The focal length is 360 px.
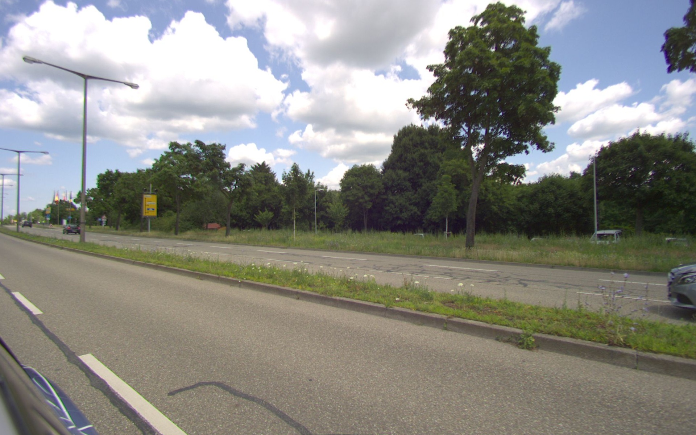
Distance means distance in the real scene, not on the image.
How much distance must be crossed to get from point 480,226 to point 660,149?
19.8 meters

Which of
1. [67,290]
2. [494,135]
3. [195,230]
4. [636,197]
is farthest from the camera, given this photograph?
[195,230]

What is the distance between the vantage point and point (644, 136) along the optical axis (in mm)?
28073

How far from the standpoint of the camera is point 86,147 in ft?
69.8

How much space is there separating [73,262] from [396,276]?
13.1 meters

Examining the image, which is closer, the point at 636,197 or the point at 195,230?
the point at 636,197

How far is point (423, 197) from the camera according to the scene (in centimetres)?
4342

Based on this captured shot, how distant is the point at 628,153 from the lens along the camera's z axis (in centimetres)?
2717

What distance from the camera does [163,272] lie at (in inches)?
432

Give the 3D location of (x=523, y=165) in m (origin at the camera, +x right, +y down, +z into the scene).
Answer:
(8.92, -2.41, 17.78)

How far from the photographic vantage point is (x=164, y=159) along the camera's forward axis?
138 feet

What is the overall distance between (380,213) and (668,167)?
1127 inches

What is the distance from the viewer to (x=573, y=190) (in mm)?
35779

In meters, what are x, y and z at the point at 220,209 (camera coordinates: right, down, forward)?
(-19.45, -0.99, 57.46)

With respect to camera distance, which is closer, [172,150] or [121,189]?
[172,150]

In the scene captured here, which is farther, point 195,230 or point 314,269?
point 195,230

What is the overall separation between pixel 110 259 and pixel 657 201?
3646 cm

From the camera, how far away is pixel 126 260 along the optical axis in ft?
44.8

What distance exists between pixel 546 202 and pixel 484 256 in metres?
23.8

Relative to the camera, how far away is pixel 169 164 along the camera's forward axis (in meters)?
41.3

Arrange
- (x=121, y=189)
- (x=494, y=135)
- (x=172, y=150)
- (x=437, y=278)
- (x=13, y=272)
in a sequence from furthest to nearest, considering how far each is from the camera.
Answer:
(x=121, y=189) > (x=172, y=150) > (x=494, y=135) > (x=13, y=272) > (x=437, y=278)

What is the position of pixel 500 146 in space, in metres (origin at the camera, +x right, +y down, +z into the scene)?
(7.61, -3.27, 17.47)

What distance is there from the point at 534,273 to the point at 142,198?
51.6m
